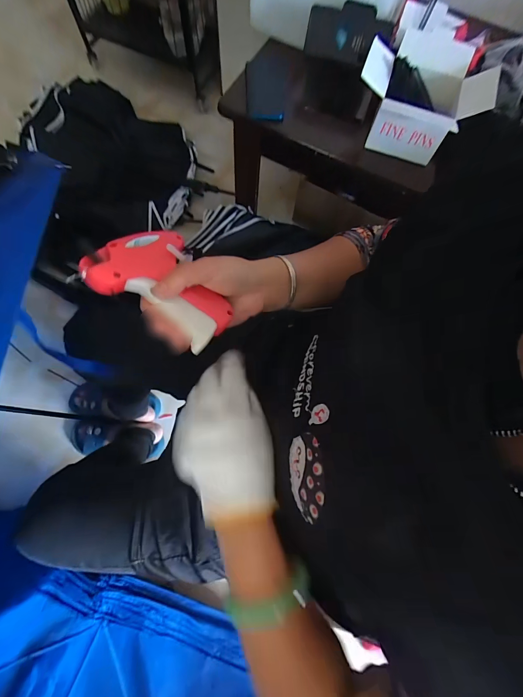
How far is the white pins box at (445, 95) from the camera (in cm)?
58.3
